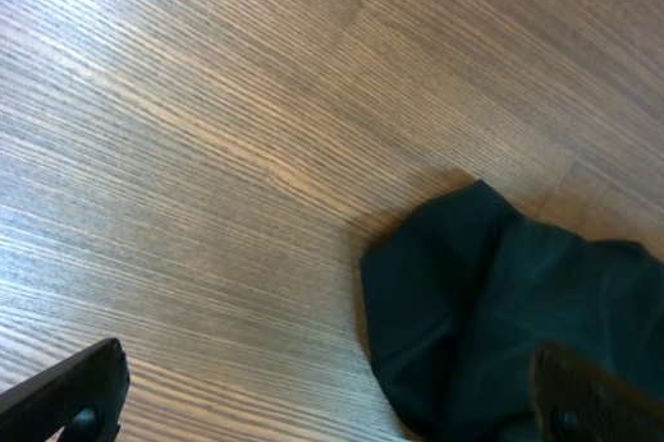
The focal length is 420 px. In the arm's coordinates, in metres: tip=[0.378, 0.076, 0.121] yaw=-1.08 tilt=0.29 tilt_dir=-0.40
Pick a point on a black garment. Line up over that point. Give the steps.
Black garment: at (490, 284)
Where the gripper would land: (272, 208)
Error right in the picture ≈ 0.129 m
Error up in the picture ≈ -0.050 m
Picture right, in the arm's axes = (cos(yaw), sin(yaw)) = (cos(-1.08), sin(-1.08)) = (0.471, -0.882)
Picture up, in the arm's axes = (-sin(yaw), cos(yaw)) = (0.882, 0.471)
Move = error right × picture right + error up × picture up = 0.129 × (0.471, -0.882) + (-0.050) × (0.882, 0.471) = (0.017, -0.137) m
New position = tip + move = (0.378, 0.076) + (0.017, -0.137) = (0.395, -0.061) m
Length of the move = √(0.017² + (-0.137)²) = 0.138 m
Lined up already (within 0.02 m)? 0.138 ≥ 0.02, so no
